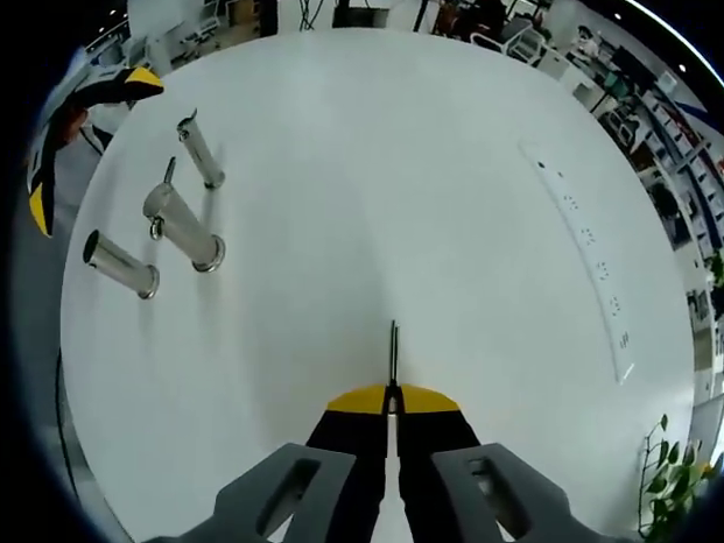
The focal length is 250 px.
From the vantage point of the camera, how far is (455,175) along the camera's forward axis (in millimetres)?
185

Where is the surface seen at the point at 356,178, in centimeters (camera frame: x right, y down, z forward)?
(-0.5, -6.8, 17.3)

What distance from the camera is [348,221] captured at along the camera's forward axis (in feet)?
0.52

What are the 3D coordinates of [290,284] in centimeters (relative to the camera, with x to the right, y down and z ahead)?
(-4.2, 0.8, 14.2)

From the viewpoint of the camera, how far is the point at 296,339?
0.432ft

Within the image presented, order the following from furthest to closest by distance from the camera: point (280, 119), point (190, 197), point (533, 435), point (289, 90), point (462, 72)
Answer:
1. point (462, 72)
2. point (289, 90)
3. point (280, 119)
4. point (190, 197)
5. point (533, 435)

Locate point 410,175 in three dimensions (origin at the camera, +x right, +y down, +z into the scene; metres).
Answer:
(0.037, -0.075, 0.179)

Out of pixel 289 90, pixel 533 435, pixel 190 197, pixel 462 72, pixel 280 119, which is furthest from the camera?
pixel 462 72

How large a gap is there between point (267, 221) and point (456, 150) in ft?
0.57

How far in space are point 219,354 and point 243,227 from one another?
8.3 centimetres

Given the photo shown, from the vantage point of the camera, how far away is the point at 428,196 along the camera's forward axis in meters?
0.17

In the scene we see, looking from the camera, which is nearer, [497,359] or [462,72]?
[497,359]

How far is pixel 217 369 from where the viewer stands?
0.12 meters

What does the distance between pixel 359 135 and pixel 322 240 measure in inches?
4.21

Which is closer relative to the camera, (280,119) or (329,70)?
(280,119)

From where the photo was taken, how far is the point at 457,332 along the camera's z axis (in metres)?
0.14

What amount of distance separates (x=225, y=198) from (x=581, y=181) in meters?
0.41

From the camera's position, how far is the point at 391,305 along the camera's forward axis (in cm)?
14.3

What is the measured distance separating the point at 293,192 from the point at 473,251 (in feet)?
0.44

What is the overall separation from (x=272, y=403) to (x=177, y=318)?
0.273 ft

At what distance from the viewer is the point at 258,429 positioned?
0.364ft

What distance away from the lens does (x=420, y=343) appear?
13.6 centimetres
